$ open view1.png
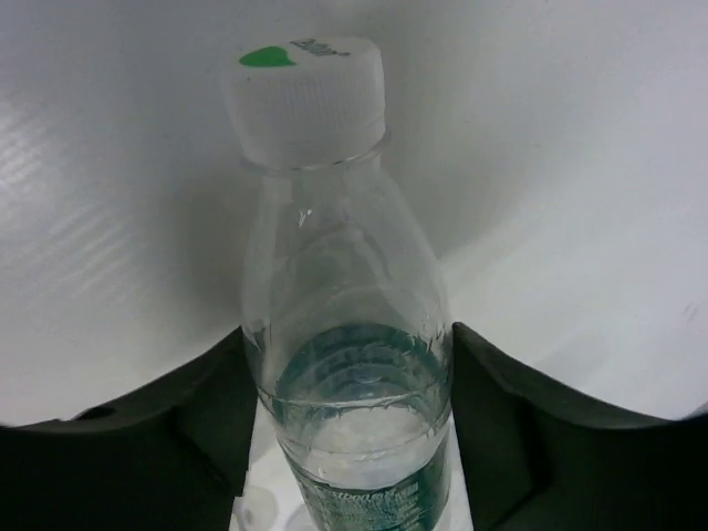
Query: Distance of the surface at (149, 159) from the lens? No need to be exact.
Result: 11 centimetres
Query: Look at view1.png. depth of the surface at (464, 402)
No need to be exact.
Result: 12 centimetres
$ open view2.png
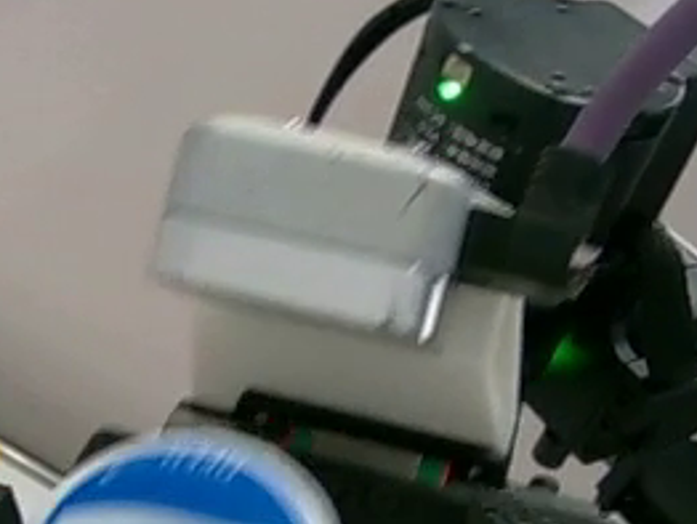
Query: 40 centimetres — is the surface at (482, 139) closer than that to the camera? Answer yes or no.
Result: yes
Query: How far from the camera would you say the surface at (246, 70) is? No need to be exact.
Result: 77 centimetres
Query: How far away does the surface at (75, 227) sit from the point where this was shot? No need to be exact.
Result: 83 centimetres
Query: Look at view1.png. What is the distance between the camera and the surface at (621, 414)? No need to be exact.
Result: 7 centimetres
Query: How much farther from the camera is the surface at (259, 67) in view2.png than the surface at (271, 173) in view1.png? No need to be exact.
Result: 65 centimetres
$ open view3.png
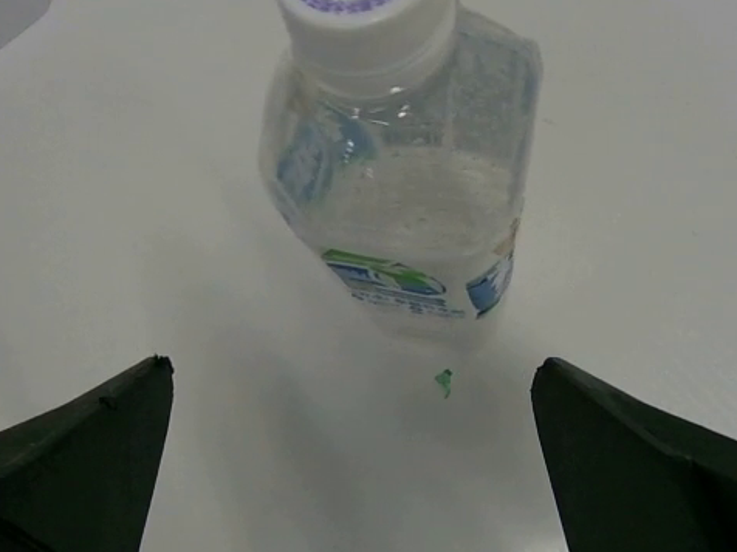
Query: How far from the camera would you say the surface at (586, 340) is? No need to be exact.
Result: 26 centimetres
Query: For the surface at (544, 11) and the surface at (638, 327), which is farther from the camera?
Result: the surface at (544, 11)
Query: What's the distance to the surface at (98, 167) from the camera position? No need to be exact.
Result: 33 centimetres
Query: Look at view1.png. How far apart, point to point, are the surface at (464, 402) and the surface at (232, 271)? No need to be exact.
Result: 8 centimetres
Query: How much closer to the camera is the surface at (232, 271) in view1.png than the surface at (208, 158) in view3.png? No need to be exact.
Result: 18 centimetres
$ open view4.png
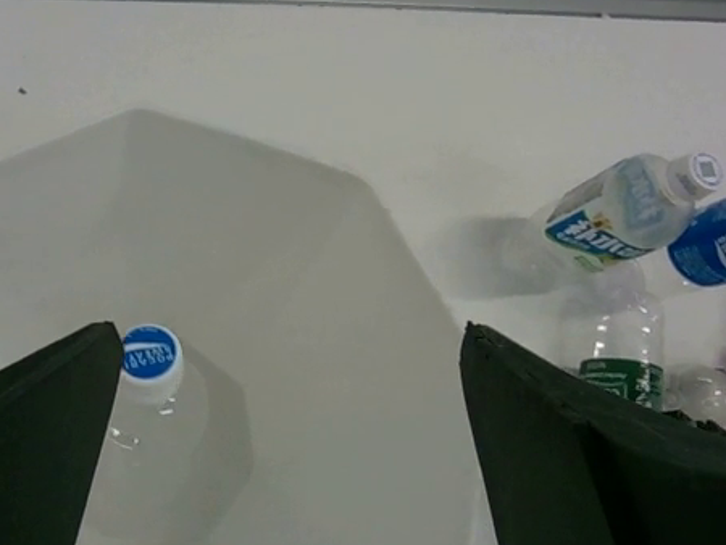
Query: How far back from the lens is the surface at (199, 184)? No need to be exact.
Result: 25 centimetres
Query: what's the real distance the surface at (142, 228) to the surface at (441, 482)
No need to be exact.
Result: 16 centimetres
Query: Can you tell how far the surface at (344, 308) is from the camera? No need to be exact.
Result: 29 centimetres
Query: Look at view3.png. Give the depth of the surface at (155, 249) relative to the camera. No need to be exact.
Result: 31 centimetres
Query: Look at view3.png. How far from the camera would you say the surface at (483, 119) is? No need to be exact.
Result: 12 centimetres
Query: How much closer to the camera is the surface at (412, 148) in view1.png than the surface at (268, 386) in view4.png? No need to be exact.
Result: 27 centimetres
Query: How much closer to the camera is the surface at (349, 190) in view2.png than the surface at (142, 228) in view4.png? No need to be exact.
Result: 13 centimetres
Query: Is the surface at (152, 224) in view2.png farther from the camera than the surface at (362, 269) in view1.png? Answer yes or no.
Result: yes
